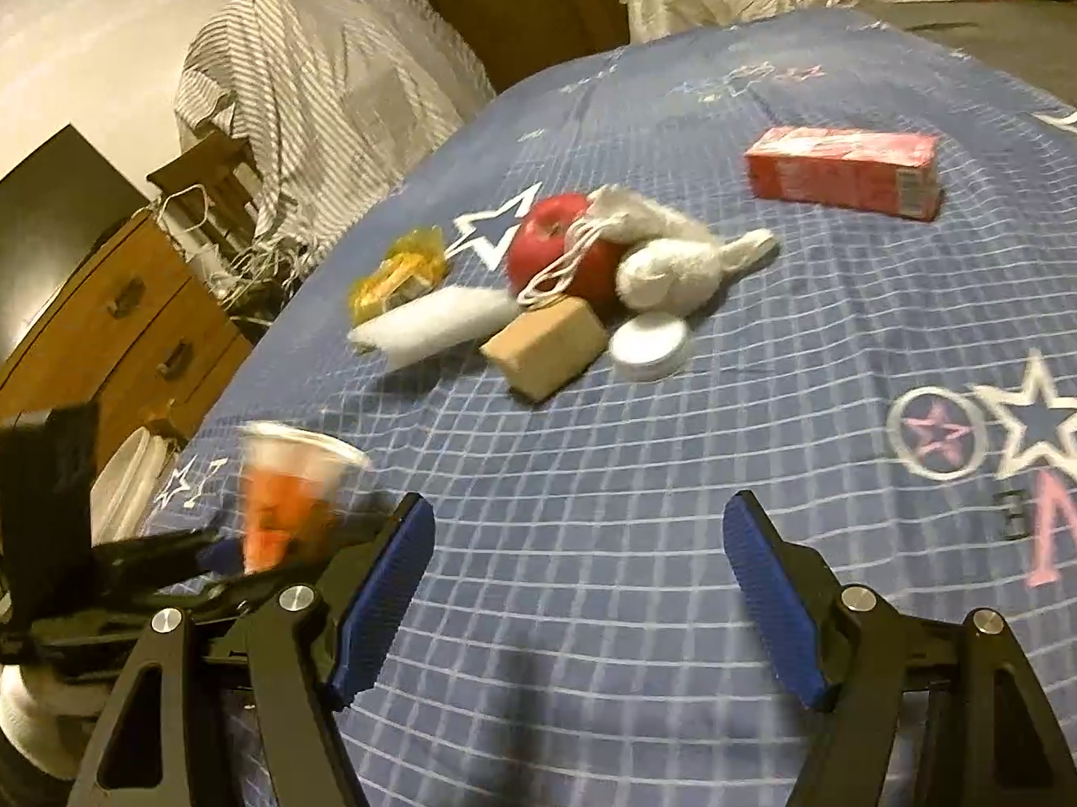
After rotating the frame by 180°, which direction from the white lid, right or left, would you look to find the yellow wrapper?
Right.
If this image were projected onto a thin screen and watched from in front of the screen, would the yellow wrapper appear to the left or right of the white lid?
Left.
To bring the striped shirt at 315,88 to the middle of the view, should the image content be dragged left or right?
Right.
